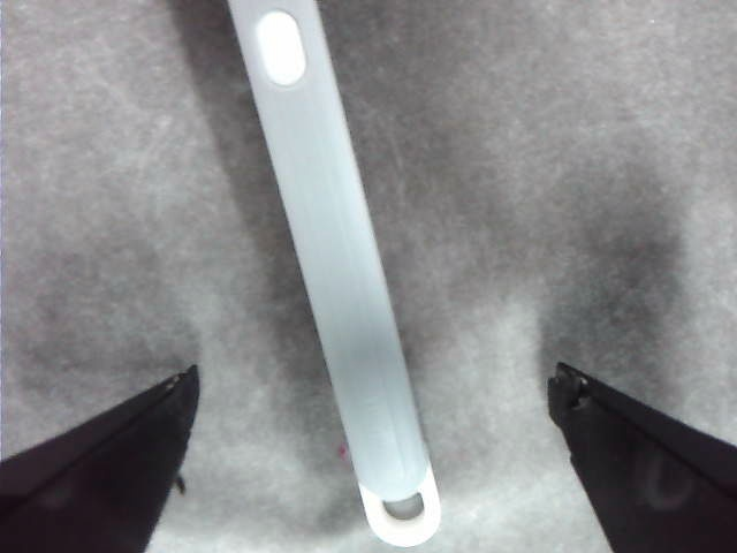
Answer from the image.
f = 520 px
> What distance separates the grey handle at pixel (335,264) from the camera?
12 cm
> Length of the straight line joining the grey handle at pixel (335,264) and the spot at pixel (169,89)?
7 cm
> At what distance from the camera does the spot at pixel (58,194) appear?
14 cm
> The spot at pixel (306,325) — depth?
14 cm
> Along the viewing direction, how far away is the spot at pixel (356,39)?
14 cm
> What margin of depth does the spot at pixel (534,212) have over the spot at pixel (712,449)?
5 cm
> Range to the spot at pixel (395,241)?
14 cm
